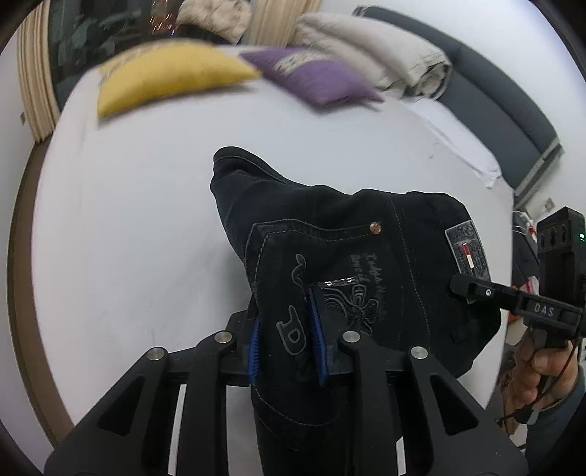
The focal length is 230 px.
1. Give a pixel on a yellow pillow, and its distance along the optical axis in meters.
(x=168, y=77), 0.38m
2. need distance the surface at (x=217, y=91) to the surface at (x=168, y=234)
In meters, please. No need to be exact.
0.50
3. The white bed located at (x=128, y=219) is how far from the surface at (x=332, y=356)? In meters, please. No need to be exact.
0.29
